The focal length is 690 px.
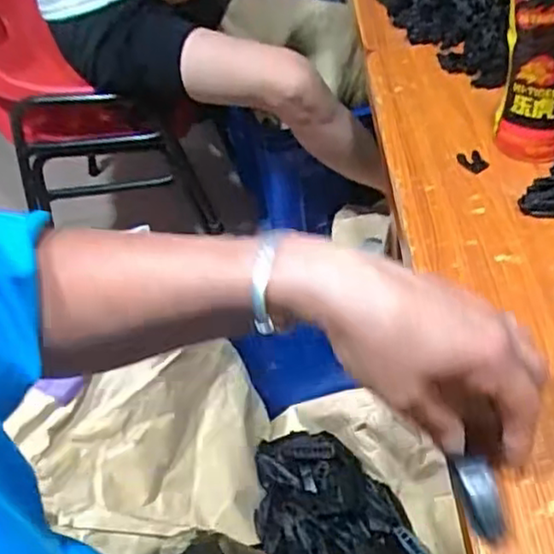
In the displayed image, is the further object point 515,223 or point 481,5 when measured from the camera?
point 481,5

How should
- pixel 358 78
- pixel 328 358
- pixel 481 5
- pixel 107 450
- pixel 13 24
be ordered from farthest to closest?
pixel 358 78 → pixel 13 24 → pixel 328 358 → pixel 107 450 → pixel 481 5

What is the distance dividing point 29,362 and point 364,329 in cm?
16.5

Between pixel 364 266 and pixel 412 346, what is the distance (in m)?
0.045

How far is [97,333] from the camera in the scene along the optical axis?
1.218 ft

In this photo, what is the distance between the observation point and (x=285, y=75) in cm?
102.3

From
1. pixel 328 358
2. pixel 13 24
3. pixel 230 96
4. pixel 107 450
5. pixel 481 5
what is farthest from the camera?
pixel 13 24

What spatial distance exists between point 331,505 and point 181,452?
21.6 centimetres

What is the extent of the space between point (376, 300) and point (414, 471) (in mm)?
632

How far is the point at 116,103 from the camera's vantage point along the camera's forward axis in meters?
1.194

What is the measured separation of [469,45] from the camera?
2.350 ft

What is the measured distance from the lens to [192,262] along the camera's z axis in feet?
1.180

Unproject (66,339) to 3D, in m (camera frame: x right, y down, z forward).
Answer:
(-0.112, 0.034, 0.377)

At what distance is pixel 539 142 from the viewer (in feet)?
1.880

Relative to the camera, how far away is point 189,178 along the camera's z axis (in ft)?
4.301

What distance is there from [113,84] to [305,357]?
1.810 ft

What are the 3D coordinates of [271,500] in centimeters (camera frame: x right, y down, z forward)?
(-0.7, 30.3, 92.3)

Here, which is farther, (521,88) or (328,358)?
(328,358)

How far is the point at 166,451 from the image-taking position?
853 millimetres

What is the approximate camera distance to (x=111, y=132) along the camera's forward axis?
1247 mm

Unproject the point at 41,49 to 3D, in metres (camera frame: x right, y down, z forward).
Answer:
(-0.412, -0.398, 1.260)

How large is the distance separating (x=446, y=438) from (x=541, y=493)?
7.0cm

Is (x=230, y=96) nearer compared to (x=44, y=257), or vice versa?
(x=44, y=257)
